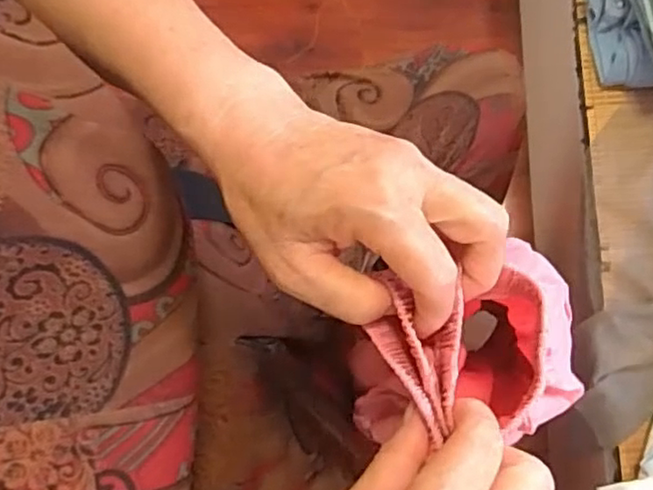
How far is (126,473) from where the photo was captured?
0.282 meters

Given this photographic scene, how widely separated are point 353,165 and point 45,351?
0.134m

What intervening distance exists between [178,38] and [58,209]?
3.82 inches

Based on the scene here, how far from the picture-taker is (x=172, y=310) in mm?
298

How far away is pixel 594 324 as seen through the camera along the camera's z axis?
0.582 meters

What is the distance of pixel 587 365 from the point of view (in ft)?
1.929

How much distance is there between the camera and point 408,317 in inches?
10.69

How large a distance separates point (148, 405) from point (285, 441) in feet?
0.496

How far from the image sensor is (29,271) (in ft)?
0.831

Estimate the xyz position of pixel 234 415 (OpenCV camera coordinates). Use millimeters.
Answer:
(-48, 94, 375)

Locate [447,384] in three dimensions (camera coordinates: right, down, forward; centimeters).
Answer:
(5.2, 5.9, 26.8)

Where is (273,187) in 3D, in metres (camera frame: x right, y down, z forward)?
(-0.020, -0.023, 0.265)

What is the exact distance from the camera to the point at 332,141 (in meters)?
0.268

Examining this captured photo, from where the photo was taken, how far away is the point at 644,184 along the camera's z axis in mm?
604

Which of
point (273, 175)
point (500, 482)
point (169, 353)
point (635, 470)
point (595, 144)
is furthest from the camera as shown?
point (595, 144)

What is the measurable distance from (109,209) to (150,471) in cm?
11.0

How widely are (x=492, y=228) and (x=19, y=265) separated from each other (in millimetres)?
173

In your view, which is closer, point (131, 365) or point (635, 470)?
point (131, 365)

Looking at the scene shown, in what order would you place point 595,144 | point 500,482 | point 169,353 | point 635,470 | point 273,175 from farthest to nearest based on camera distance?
point 595,144, point 635,470, point 169,353, point 273,175, point 500,482

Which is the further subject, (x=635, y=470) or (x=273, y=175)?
(x=635, y=470)

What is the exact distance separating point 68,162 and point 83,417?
10.0cm

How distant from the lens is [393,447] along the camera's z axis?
26.8 cm

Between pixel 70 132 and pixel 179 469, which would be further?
pixel 179 469
